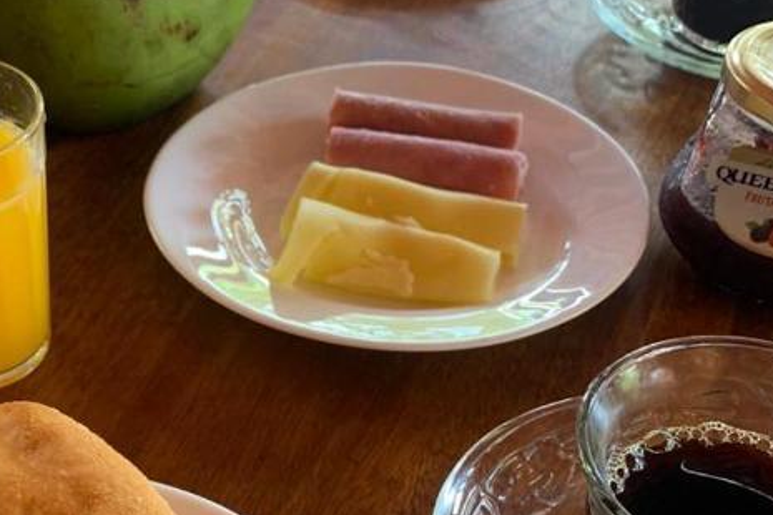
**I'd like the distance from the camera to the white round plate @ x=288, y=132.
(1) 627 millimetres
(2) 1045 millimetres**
1

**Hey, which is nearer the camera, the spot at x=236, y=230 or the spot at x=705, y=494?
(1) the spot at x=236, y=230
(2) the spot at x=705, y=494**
2

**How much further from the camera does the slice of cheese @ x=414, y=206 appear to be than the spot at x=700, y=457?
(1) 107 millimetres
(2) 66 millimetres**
1

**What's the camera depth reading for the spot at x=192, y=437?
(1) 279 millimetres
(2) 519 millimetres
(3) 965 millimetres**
2

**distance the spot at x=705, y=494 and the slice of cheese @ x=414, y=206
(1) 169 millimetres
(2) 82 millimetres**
1

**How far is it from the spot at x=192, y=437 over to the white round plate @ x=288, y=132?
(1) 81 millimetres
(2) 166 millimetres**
2

